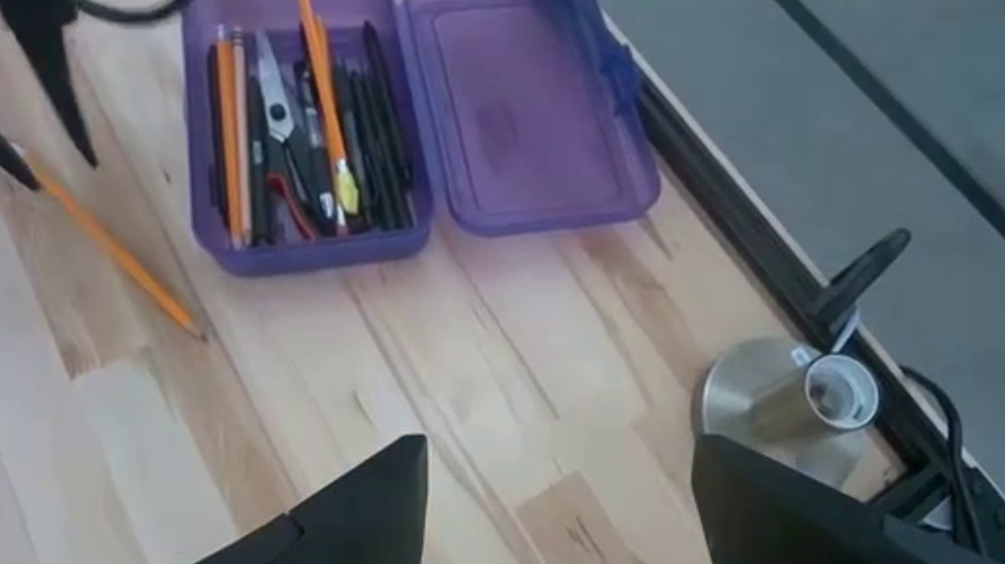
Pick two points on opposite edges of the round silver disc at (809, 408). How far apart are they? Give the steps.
Actual size ≈ 9.0 cm
Edges: (711, 369), (863, 430)
Size in the image = sqrt((863 - 711)^2 + (430 - 369)^2) = 164 px
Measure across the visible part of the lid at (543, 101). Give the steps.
Actual size ≈ 13.2 cm
Edges: (434, 126), (617, 85)
Size in the image = sqrt((617 - 434)^2 + (126 - 85)^2) = 188 px
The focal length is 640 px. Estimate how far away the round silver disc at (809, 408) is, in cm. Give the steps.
Depth = focal length * actual size / size in the image = 640 * 9.0 / 164 = 35.1 cm
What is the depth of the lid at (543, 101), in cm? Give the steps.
Depth = focal length * actual size / size in the image = 640 * 13.2 / 188 = 44.9 cm
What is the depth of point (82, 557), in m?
0.314
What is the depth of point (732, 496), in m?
0.091
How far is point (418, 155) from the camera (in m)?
0.404
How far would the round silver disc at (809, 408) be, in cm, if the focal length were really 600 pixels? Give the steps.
Depth = focal length * actual size / size in the image = 600 * 9.0 / 164 = 32.9 cm
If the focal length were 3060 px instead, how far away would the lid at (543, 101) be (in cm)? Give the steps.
Depth = focal length * actual size / size in the image = 3060 * 13.2 / 188 = 214.9 cm
